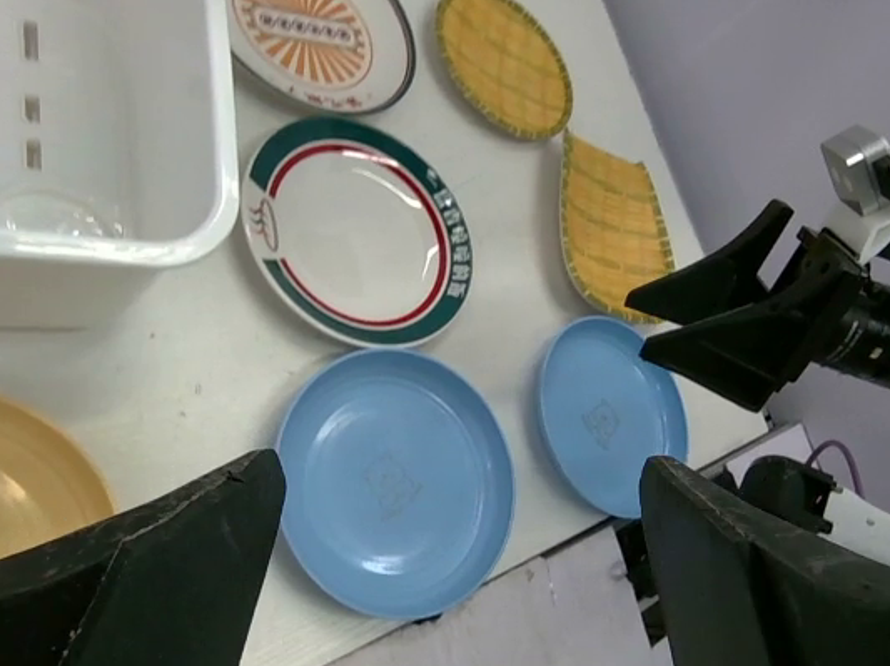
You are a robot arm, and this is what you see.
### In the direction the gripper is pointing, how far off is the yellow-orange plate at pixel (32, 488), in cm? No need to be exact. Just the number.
11

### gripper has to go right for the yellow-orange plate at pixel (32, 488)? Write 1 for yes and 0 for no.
0

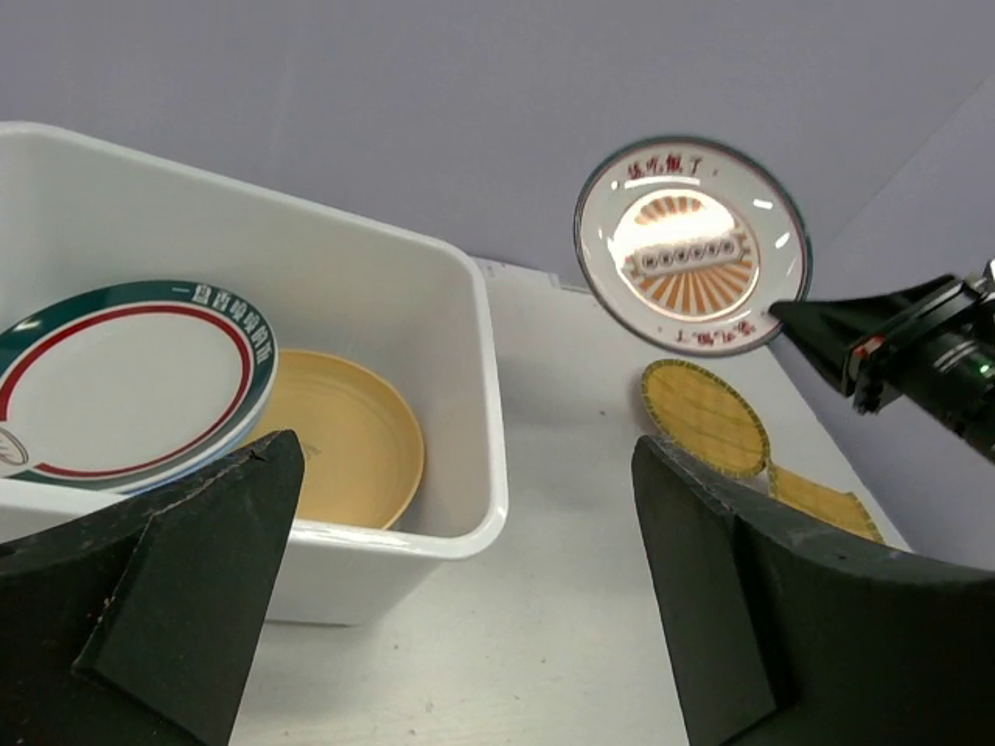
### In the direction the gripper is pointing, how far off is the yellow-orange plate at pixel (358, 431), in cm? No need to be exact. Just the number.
19

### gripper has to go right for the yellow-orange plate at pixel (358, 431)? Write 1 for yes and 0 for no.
0

